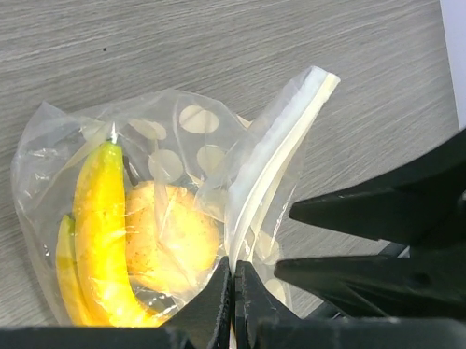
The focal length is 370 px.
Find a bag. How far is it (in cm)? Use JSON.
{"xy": [166, 164], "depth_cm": 28.2}
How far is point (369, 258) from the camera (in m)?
0.173
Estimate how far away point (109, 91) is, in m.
0.283
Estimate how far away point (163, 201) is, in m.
0.248
